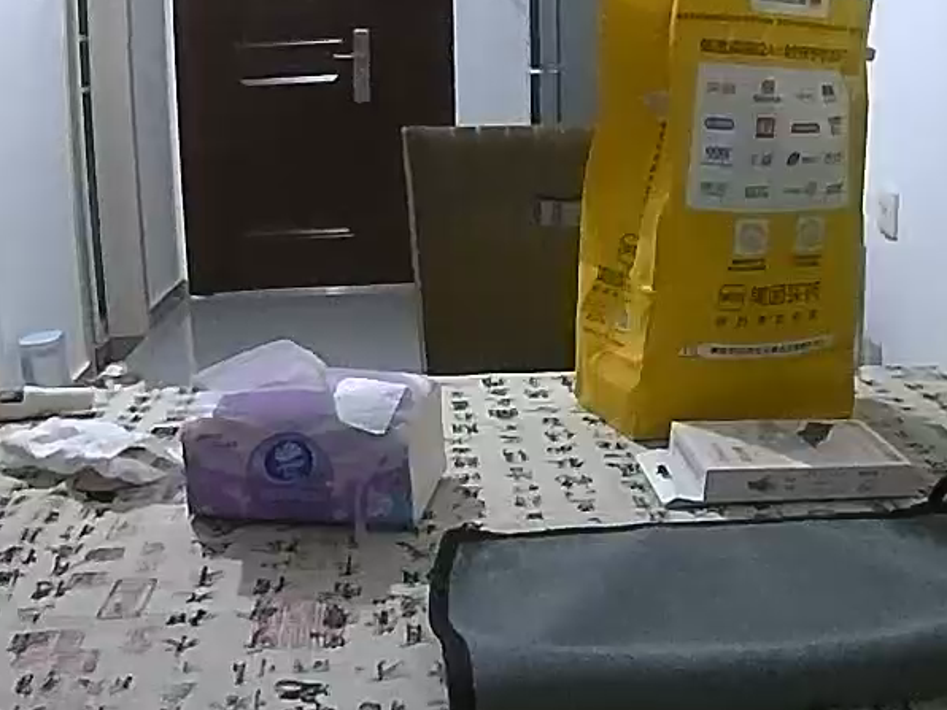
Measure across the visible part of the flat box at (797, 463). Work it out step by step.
Physical span ≈ 15.9 cm
Edges: (666, 467), (925, 460)
Span in the image = √((925 − 666)² + (467 − 460)²) = 259 px
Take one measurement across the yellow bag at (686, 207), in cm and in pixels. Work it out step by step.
Physical span ≈ 19.5 cm
Edges: (582, 202), (862, 216)
Span in the image = √((862 − 582)² + (216 − 202)²) = 280 px
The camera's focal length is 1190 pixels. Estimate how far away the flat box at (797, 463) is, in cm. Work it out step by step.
Depth = focal length × physical span ÷ span in the image = 1190 × 15.9 ÷ 259 = 73.1 cm
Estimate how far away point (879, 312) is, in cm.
225.5
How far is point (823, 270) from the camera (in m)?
0.771
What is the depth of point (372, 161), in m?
4.853
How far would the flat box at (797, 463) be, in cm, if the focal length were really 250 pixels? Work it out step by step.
Depth = focal length × physical span ÷ span in the image = 250 × 15.9 ÷ 259 = 15.3 cm
